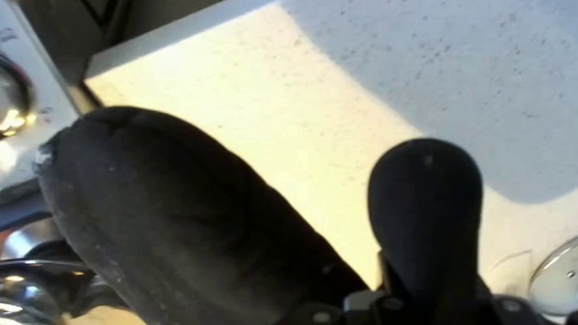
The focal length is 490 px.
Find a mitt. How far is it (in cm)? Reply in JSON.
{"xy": [189, 230], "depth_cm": 17.0}
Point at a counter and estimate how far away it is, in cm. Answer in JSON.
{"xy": [329, 137], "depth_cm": 39.6}
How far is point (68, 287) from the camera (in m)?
0.374
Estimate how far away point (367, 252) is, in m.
0.506
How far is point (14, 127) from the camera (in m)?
0.318
